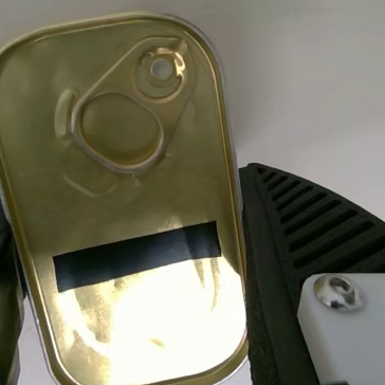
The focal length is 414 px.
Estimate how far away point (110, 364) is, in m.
0.104
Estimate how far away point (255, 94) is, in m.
0.144
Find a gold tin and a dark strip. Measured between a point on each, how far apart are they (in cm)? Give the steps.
Gold tin: at (119, 205), depth ≈ 9.9 cm
Dark strip: at (133, 256), depth ≈ 10.1 cm
Gap across the image ≈ 1.3 cm
Depth gap = 10.1 − 9.9 = 0.2 cm
Total distance = √(gap across the image² + depth gap²) = √(1.3² + 0.2²) = 1.3 cm
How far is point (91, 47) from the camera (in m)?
0.094
